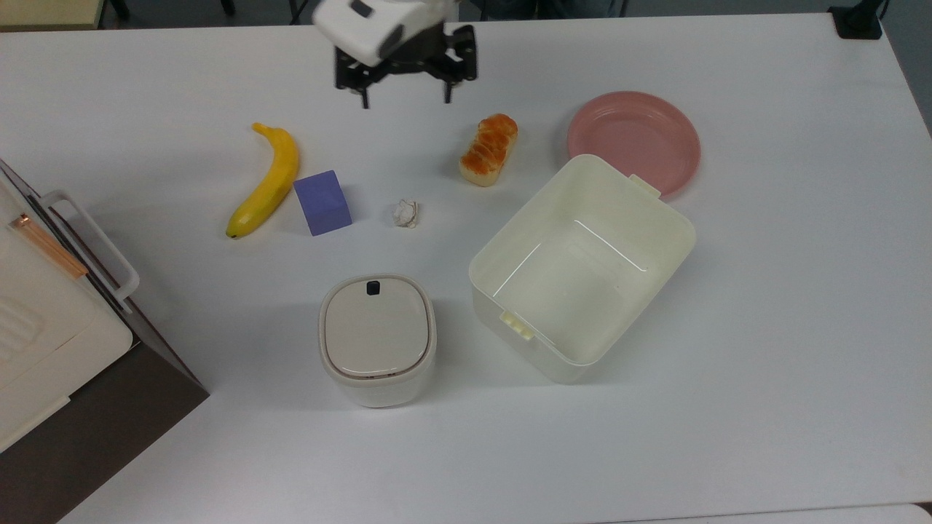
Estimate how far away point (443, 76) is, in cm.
68.4
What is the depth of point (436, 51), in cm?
65.3
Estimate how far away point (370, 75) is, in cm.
67.0
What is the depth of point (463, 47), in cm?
65.2
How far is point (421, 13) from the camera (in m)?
0.55
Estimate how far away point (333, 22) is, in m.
0.54
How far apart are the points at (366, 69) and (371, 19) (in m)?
0.15
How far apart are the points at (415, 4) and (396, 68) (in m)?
0.13
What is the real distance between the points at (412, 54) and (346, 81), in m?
0.10
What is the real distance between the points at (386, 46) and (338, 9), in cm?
4.8
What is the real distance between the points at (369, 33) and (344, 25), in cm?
2.3
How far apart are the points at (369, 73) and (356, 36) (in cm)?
14.2
